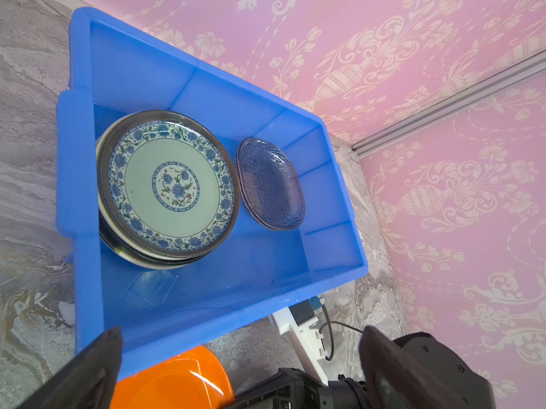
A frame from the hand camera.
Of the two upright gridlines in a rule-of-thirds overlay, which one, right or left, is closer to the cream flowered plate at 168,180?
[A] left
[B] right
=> A
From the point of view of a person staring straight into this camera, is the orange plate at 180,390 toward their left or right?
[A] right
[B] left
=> A
